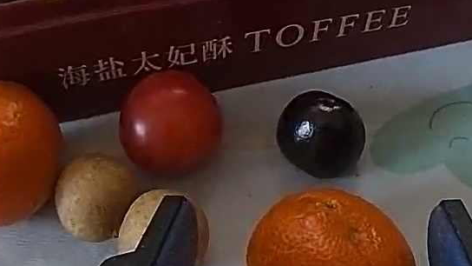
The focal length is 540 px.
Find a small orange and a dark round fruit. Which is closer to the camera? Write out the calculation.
Small orange: at (2, 142), depth ≈ 12.7 cm
Dark round fruit: at (319, 135), depth ≈ 15.6 cm
Comparison: 12.7 < 15.6
Closer: small orange
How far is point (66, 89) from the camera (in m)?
0.16
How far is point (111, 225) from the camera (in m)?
0.13
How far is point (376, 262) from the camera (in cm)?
11.7
